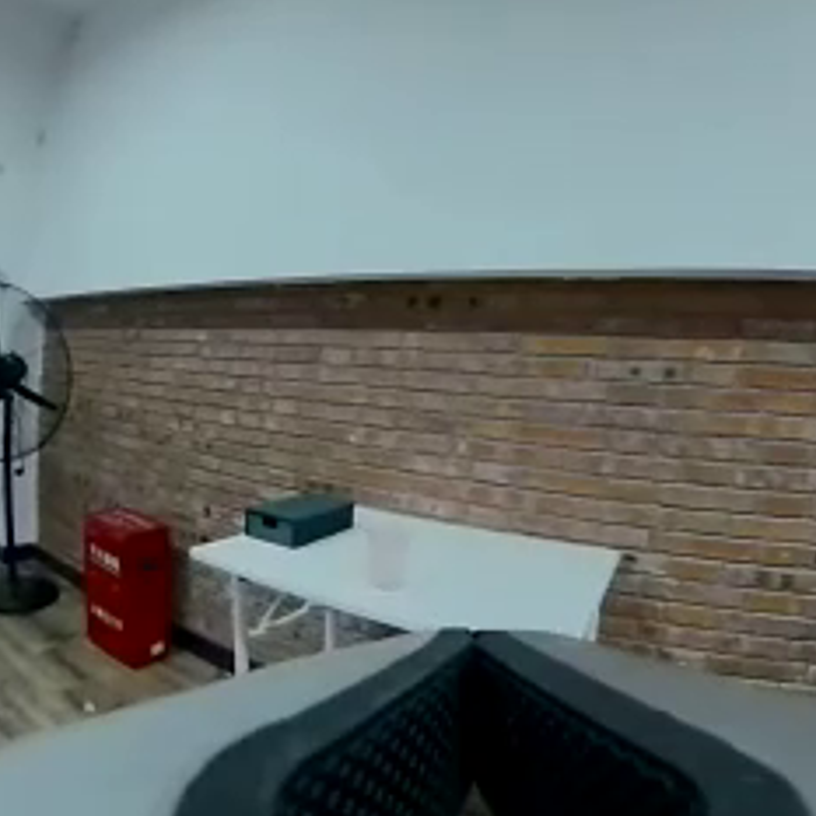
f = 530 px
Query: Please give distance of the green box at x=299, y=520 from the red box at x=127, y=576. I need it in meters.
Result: 1.097
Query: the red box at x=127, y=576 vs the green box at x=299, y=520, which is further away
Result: red box
